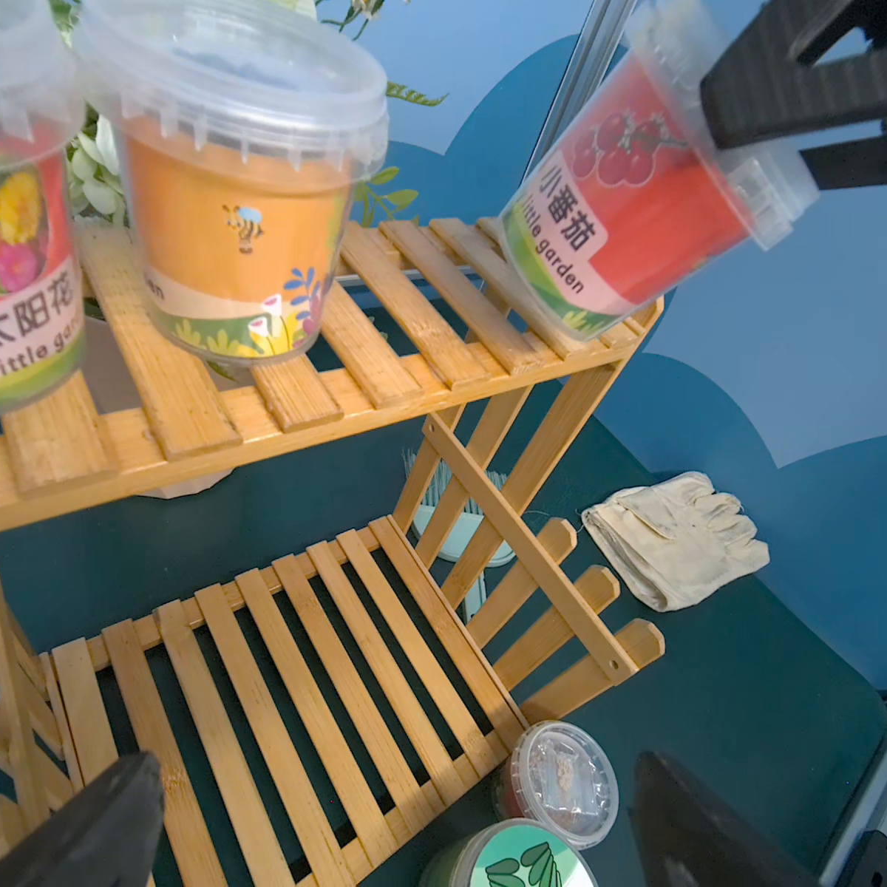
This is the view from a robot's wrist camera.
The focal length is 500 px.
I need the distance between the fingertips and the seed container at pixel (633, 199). approx. 145 mm
